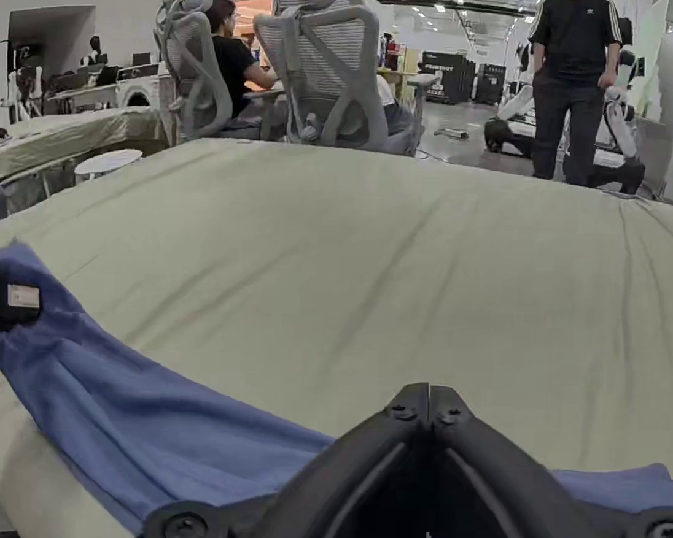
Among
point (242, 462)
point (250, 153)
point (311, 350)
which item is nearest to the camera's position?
point (242, 462)

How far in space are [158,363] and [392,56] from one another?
6.364 ft

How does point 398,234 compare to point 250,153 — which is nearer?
point 398,234

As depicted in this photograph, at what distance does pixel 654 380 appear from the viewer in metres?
0.251

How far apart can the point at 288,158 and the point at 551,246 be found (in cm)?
75.8

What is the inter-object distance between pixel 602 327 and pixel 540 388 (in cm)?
14.7

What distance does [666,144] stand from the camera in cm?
187.0

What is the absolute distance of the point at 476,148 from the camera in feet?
11.123

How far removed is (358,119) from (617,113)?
2353mm

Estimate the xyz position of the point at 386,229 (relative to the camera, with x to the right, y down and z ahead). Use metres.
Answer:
(0.083, -0.067, 0.579)

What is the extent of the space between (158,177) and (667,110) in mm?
3609

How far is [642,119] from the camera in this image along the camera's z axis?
80.69 inches

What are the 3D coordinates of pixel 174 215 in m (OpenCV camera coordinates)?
(-0.317, -0.093, 0.639)

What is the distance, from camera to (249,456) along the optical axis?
245 millimetres

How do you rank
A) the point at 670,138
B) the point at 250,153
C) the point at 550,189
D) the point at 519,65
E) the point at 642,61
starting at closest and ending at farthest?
the point at 550,189
the point at 250,153
the point at 642,61
the point at 670,138
the point at 519,65

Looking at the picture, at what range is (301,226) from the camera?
0.591 m

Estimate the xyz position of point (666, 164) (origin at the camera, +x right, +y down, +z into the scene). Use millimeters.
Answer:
(2692, -850, 1881)

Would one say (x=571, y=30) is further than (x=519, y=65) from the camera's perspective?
No

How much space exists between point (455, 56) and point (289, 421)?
8.123 m

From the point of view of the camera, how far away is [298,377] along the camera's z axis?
0.319 meters

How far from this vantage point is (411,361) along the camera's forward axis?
32.8cm

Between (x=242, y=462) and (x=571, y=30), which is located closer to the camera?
(x=242, y=462)

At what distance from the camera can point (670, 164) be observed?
1.824 meters
